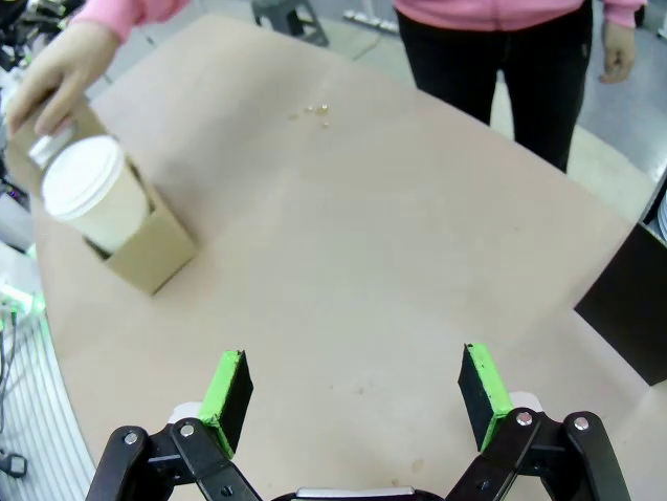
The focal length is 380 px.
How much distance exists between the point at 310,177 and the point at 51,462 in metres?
0.677

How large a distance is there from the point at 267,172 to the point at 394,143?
157 mm

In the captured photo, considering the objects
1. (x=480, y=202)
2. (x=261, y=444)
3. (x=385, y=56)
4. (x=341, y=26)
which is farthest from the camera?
(x=341, y=26)

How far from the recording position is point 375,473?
0.270 m

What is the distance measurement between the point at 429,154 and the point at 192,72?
1.688 ft

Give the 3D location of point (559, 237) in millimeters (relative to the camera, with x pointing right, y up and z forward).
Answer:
(219, 14, 326)

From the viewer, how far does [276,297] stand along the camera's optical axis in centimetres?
37.1

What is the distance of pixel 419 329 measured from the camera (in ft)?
1.053

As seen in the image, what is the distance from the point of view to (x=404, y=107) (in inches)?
18.03

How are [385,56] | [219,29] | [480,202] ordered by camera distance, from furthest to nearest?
1. [385,56]
2. [219,29]
3. [480,202]

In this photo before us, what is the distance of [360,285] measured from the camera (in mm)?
355

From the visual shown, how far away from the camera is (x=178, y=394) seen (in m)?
0.345

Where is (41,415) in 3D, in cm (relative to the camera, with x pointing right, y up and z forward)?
(-56.8, -31.6, 53.2)

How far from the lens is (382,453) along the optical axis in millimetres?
277

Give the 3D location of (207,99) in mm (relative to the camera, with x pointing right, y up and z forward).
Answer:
(-211, 256, 586)

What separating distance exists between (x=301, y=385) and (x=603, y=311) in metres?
0.267

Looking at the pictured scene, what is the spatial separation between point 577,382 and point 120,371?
46.2cm

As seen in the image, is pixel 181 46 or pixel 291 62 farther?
pixel 181 46

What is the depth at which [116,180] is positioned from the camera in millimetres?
303

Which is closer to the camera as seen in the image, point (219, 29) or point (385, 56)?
point (219, 29)

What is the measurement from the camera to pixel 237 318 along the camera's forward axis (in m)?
0.370

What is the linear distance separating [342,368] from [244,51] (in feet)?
1.974

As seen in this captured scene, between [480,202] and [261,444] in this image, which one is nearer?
[261,444]
